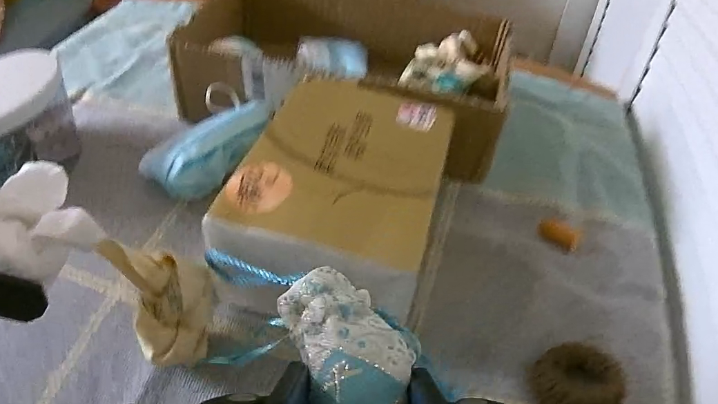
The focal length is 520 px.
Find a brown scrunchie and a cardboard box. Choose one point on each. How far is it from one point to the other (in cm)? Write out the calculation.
Brown scrunchie: pixel (574, 376), depth: about 23.0 cm
Cardboard box: pixel (336, 186), depth: about 23.0 cm
Gap across the image: about 14.5 cm
Depth gap = 23.0 - 23.0 = 0.0 cm
Straight-line distance = sqrt(gap across the image^2 + depth gap^2) = sqrt(14.5^2 + 0.0^2) = 14.5 cm
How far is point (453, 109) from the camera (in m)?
0.292
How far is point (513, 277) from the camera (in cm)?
27.7
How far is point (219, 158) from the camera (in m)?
0.293
